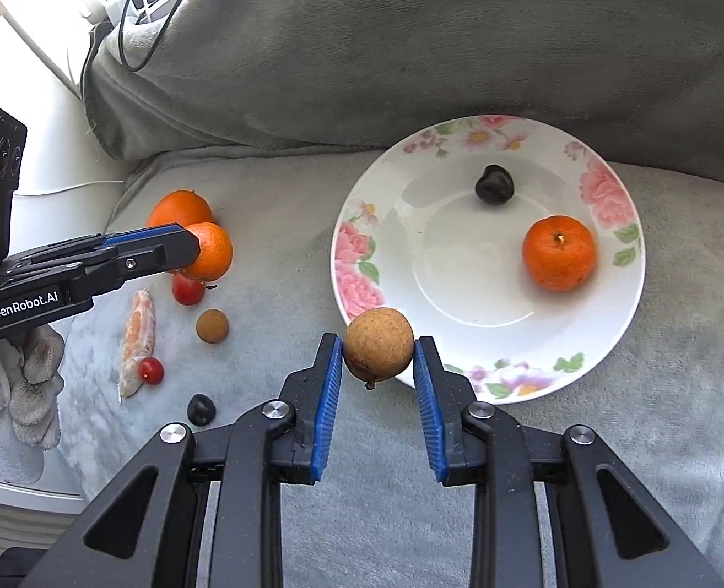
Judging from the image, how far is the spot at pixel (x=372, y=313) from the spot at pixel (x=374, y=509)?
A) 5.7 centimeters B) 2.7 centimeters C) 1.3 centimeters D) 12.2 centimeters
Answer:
D
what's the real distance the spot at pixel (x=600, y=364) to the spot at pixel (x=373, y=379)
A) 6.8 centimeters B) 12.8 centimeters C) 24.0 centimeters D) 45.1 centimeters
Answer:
B
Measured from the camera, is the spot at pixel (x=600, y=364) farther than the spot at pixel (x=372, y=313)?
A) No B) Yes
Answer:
B
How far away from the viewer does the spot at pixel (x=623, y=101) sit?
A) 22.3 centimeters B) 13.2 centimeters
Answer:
B
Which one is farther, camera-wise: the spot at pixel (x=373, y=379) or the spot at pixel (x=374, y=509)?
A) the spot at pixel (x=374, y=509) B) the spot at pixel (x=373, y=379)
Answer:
A
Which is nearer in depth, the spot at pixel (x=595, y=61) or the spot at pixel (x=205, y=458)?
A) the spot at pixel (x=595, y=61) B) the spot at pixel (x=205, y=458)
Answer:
B
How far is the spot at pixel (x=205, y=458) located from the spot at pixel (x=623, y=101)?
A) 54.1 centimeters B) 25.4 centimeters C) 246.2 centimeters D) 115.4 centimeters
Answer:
B
